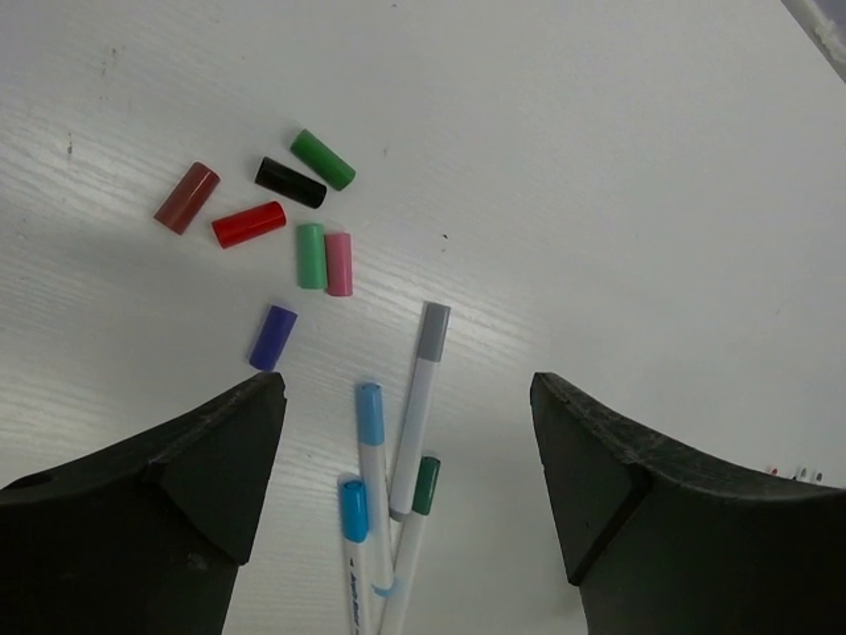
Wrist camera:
<question>How should I move, left or right, to get my gripper in line with the pen seen at [436, 318]?</question>
<answer>From what I can see, right.</answer>
<question>Report the distance the green cap seen at [430, 466] lies ahead of the fingertips along the gripper's heading. Round it.</question>
<answer>Approximately 4 cm.</answer>
<question>Teleop check — nudging the hand 5 cm forward, would it still be short of the pen seen at [436, 318]? Yes or no?</question>
<answer>Yes.</answer>
<question>How far do I need to slide sideways to line up with the blue cap seen at [353, 502]? Round it.</question>
<answer>3 cm to the left, roughly.</answer>
